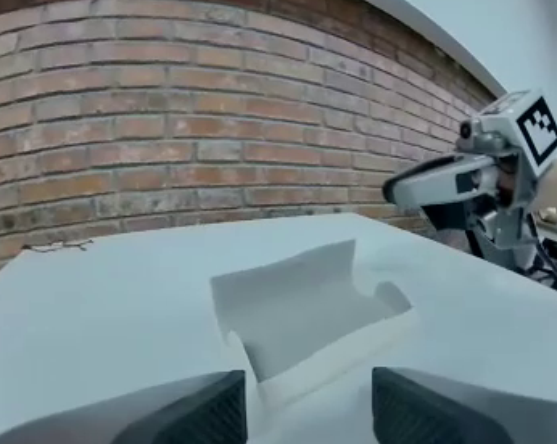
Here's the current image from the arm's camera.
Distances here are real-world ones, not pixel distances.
(1) how far away is point (432,55) from point (507,333)
Solution: 111.5 centimeters
(2) whats closer to the camera point (432,55) or point (165,150)
Solution: point (165,150)
(3) Would you say point (507,333) or point (160,168) is farther from the camera?
Solution: point (160,168)
(4) Which object, point (160,176) or point (251,246), has more distance to the camera?
Solution: point (160,176)
(5) Estimate the true distance between point (251,246) and point (165,150).
Solution: 34.5 centimeters
(6) Any idea how far point (160,176) is from point (145,242)?
Solution: 20.9 centimeters
